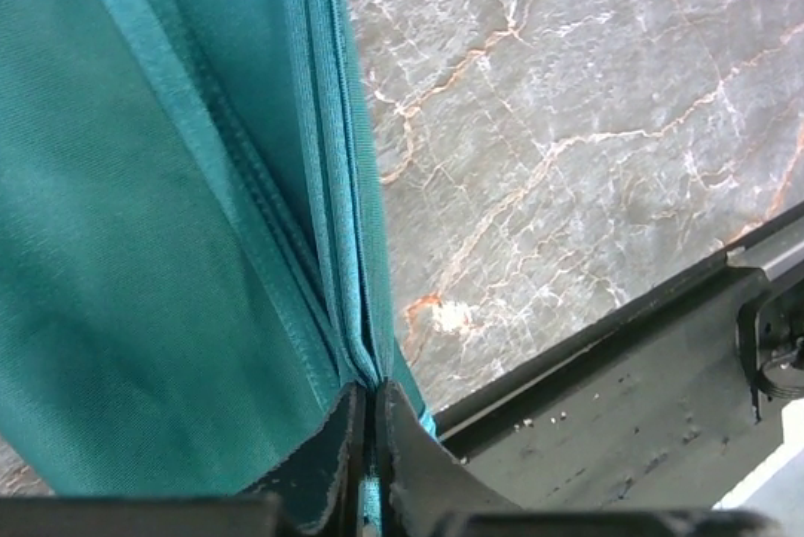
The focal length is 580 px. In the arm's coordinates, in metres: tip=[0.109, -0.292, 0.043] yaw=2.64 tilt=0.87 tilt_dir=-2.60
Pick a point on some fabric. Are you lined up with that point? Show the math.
Fabric: pixel (140, 247)
Spot straight below the gripper: (314, 370)
Offset right in the picture ≈ -0.049 m
Offset up in the picture ≈ 0.039 m
Picture right, in the arm's axes = (cos(yaw), sin(yaw)) = (cos(2.64), sin(2.64)) = (-0.877, 0.481)
Picture up, in the arm's axes = (-sin(yaw), cos(yaw)) = (-0.481, -0.877)
Move = offset right · picture right + offset up · picture up = -0.049 · (-0.877, 0.481) + 0.039 · (-0.481, -0.877) = (0.024, -0.058) m
New position = tip + move = (0.109, -0.292) + (0.024, -0.058) = (0.133, -0.350) m
Length of the move = √(0.024² + (-0.058)²) = 0.063 m
Lined up (within 0.02 m)? 0.063 ≥ 0.02, so no
